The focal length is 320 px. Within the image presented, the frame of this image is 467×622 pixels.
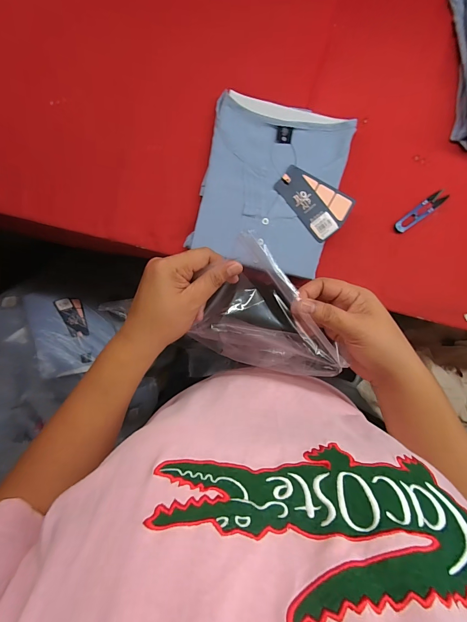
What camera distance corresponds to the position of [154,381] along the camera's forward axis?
3.197ft

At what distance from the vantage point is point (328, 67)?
53.3 cm

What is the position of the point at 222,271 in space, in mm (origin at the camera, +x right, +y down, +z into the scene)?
(-12, -40, 328)

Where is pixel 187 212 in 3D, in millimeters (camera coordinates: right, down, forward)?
(-79, -169, 547)

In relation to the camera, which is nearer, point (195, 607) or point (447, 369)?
point (195, 607)

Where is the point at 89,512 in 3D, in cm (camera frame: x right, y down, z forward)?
(-9.3, 13.1, 20.7)

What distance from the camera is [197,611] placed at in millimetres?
151

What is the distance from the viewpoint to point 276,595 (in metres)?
0.160

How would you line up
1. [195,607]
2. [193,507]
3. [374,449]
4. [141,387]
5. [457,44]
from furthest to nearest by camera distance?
1. [141,387]
2. [457,44]
3. [374,449]
4. [193,507]
5. [195,607]

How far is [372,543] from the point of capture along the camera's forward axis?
178mm

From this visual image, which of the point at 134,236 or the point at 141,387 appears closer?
the point at 134,236

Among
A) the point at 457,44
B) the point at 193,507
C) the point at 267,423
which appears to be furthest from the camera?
the point at 457,44

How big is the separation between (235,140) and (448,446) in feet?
1.624

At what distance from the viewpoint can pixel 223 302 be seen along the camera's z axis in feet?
1.174

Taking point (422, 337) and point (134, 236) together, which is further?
point (422, 337)

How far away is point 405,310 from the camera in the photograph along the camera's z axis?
551mm

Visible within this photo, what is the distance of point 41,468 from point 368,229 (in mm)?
556

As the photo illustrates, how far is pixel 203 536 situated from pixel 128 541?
1.67 inches

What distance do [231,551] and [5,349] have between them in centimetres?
80.8

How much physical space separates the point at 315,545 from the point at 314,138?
525 millimetres

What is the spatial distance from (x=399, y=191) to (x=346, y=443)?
46.1 cm

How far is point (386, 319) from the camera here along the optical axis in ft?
1.077

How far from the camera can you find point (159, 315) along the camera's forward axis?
32.0cm
